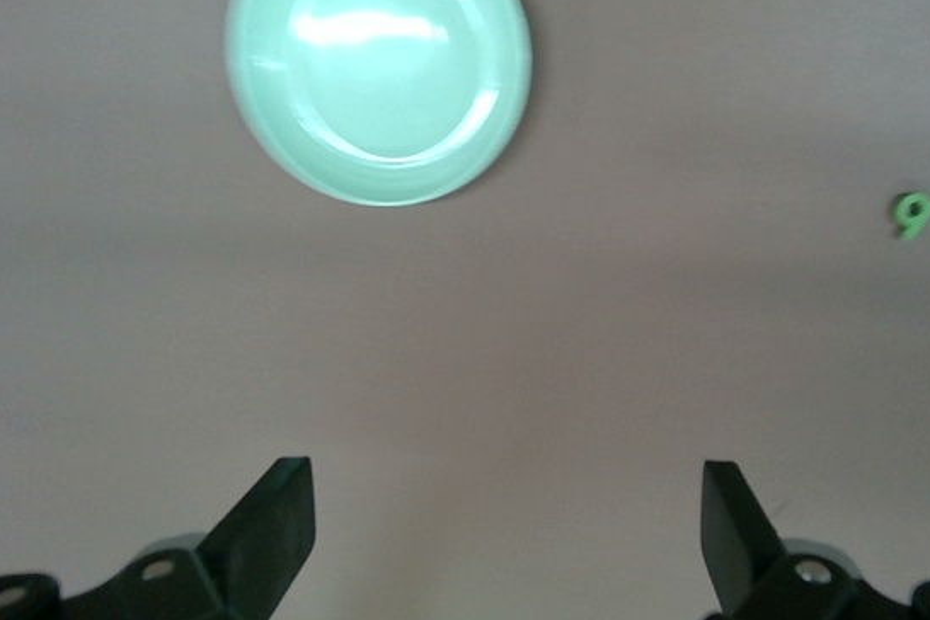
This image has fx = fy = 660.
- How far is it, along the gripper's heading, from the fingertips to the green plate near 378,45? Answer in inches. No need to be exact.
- 12 inches.
